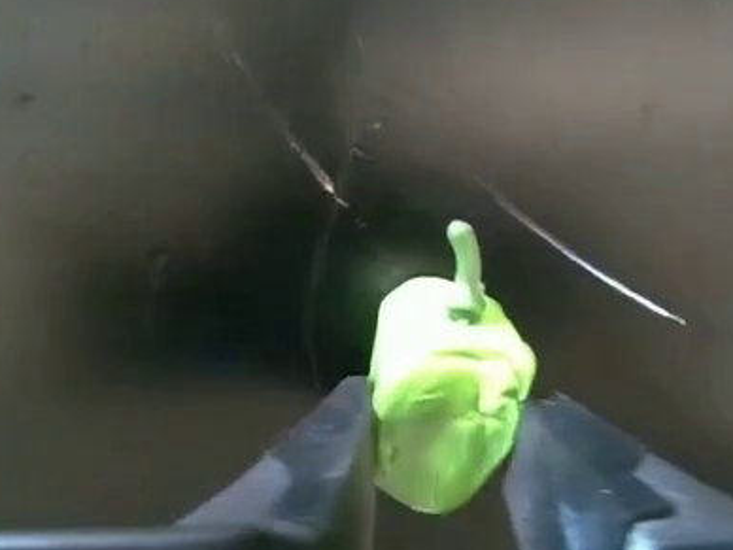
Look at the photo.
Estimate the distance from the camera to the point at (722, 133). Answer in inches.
roughly 4.2 in
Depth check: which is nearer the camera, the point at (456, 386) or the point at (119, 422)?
the point at (456, 386)
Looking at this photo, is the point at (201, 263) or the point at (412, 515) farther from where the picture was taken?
the point at (412, 515)
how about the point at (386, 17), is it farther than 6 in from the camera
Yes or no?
no
